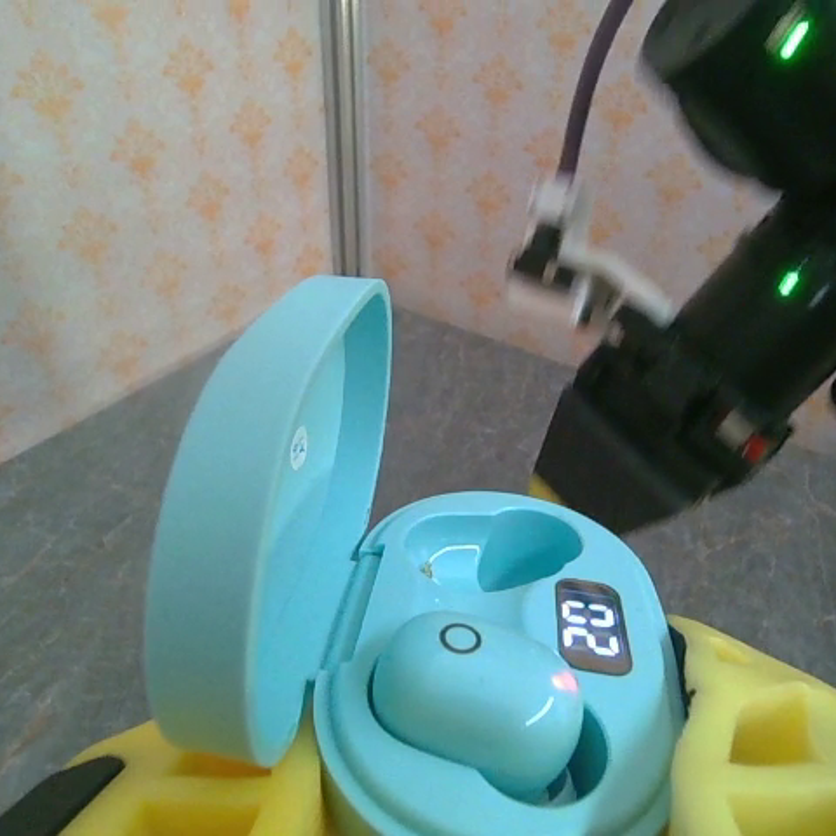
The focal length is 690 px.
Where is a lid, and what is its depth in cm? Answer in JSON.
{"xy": [276, 465], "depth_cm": 5.1}
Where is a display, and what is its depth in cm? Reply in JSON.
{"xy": [593, 643], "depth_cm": 7.7}
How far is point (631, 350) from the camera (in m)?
0.232
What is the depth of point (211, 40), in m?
0.659
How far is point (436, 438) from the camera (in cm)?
68.0
